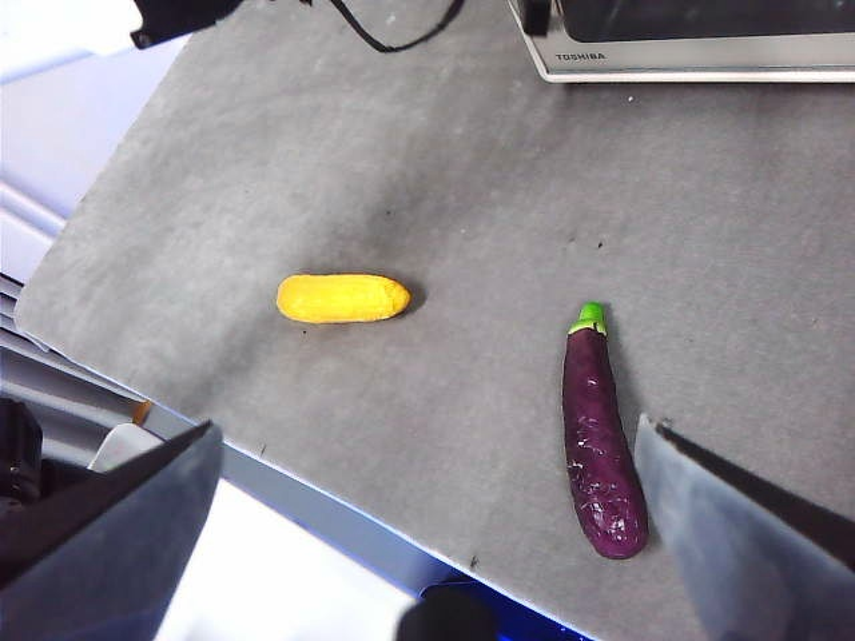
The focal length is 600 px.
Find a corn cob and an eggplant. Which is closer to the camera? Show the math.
Corn cob: pixel (342, 298), depth ≈ 50.1 cm
Eggplant: pixel (603, 432), depth ≈ 36.0 cm
Comparison: 36.0 < 50.1
Closer: eggplant
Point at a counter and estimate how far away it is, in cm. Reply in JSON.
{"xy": [442, 172], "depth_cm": 56.3}
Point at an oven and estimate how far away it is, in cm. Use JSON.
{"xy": [690, 38], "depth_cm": 42.0}
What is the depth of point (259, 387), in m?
0.55
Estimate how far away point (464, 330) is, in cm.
48.1
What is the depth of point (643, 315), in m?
0.42
